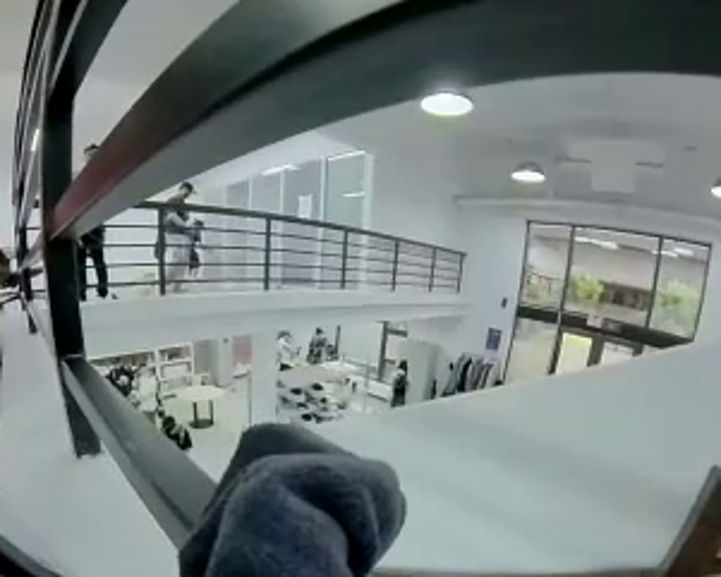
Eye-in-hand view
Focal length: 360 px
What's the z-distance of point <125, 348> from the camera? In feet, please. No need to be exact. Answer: 9 ft
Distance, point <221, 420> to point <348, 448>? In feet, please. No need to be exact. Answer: 20 ft
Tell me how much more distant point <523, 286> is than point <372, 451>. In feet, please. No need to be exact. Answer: 18 ft
